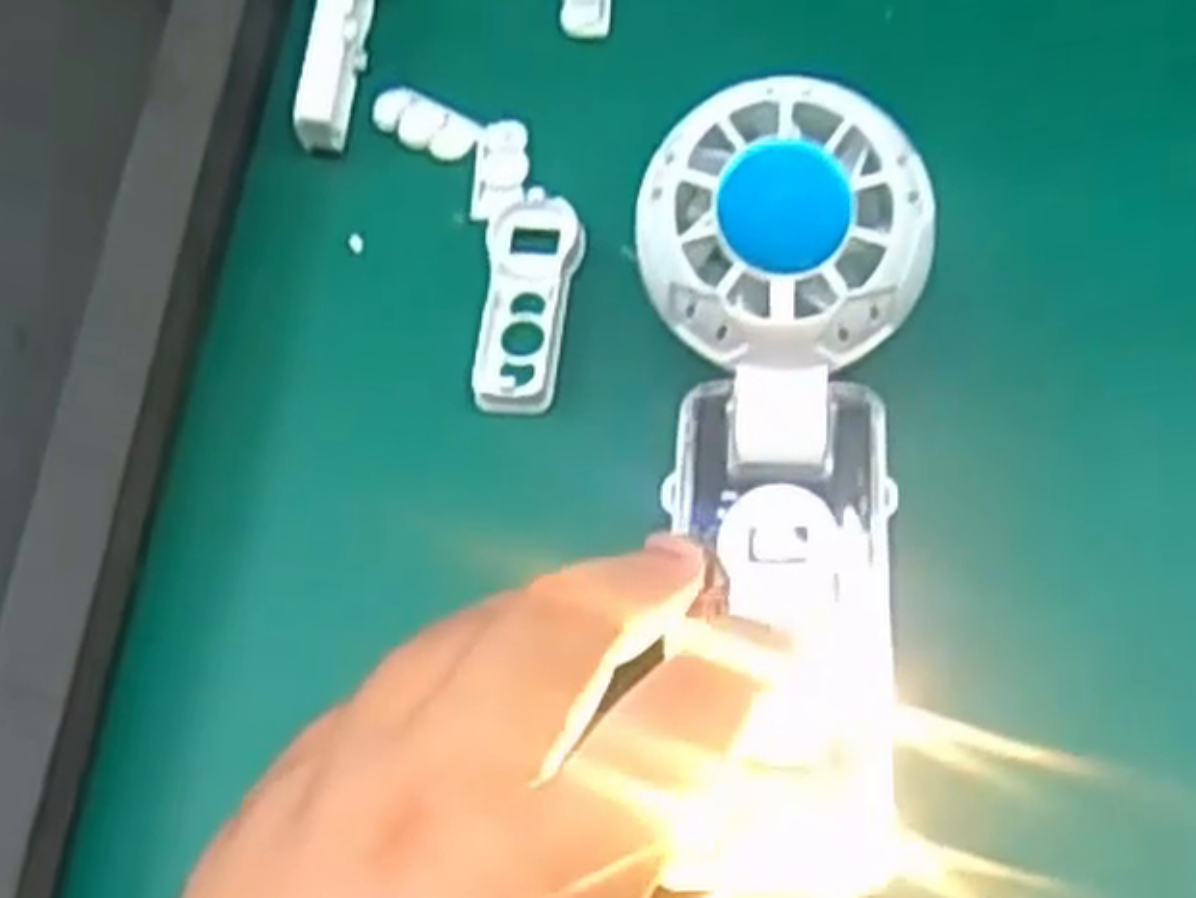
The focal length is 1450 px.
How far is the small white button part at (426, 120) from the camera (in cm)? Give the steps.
Edges: (373, 100), (473, 149)
Actual span ≈ 2.9 cm
Span in the image = sqrt((473 - 373)^2 + (149 - 100)^2) = 111 px
Depth = focal length * actual span / span in the image = 1450 * 2.9 / 111 = 37.9 cm
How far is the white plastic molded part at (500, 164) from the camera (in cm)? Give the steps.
Edges: (501, 120), (493, 218)
Actual span ≈ 2.5 cm
Span in the image = sqrt((501 - 493)^2 + (218 - 120)^2) = 98 px
Depth = focal length * actual span / span in the image = 1450 * 2.5 / 98 = 37.0 cm
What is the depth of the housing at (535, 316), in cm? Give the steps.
Edges: (540, 191), (518, 415)
Actual span ≈ 5.5 cm
Span in the image = sqrt((540 - 518)^2 + (415 - 191)^2) = 225 px
Depth = focal length * actual span / span in the image = 1450 * 5.5 / 225 = 35.4 cm
